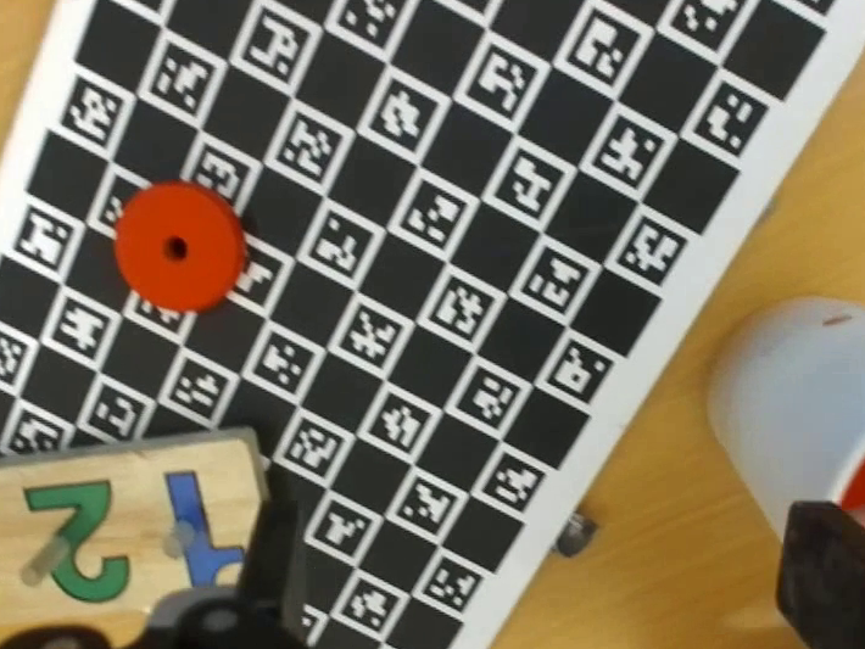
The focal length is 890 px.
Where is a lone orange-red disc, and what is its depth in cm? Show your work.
Location: (201, 249)
Edges: (113, 247), (246, 247)
Size in pixels = 246 − 113 = 133 px
Real size ≈ 3.8 cm
Depth = focal length × real size / size in pixels = 890 × 3.8 / 133 = 25.4 cm
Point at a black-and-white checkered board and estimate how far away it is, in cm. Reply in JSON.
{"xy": [434, 213], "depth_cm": 25.6}
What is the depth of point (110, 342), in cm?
27.4
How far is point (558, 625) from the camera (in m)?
0.315
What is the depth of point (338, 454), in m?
0.279
